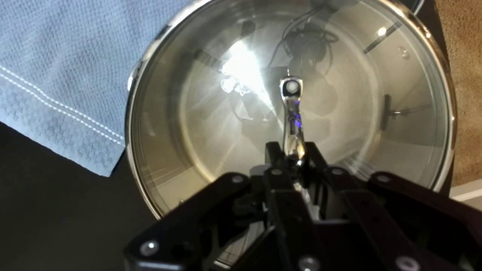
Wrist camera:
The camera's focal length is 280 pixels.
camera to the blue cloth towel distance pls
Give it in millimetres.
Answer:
312
